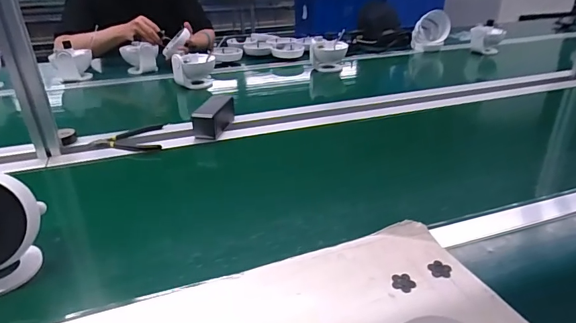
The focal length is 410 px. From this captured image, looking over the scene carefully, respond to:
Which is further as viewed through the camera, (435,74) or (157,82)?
(435,74)

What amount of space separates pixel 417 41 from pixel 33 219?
1442 millimetres

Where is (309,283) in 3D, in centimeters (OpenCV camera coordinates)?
(2.4, 13.8, 46.0)

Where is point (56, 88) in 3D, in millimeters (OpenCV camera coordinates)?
(-687, -216, 1205)

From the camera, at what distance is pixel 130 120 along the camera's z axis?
1390mm

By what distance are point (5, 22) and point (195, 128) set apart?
0.358 meters

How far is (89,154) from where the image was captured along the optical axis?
2.616 feet

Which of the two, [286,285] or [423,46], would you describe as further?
[423,46]

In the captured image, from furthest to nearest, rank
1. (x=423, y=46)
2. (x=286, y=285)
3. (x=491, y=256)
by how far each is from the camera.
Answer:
(x=423, y=46) > (x=491, y=256) > (x=286, y=285)

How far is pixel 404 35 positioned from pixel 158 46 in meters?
0.946

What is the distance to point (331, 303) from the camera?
439 mm

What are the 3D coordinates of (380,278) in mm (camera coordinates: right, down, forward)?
(107, 136, 472)

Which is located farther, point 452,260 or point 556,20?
point 556,20

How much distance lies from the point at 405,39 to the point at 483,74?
0.335 m

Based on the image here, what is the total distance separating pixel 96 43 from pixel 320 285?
113.8cm

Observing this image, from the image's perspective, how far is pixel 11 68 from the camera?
2.311 ft

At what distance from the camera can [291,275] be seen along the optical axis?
0.471 meters

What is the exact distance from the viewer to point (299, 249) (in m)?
0.528

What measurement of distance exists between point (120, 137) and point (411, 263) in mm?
637

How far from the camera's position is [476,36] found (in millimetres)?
1550

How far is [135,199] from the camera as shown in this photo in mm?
766

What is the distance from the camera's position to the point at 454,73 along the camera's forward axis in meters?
1.625

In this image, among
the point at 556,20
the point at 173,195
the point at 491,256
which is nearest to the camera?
the point at 491,256
